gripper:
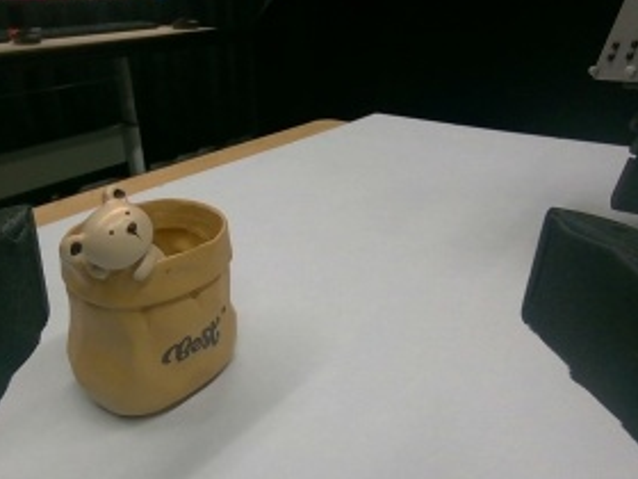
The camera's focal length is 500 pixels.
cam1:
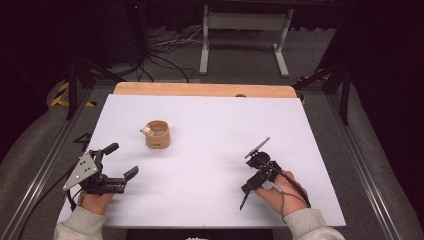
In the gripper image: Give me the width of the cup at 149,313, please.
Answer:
7.2 cm
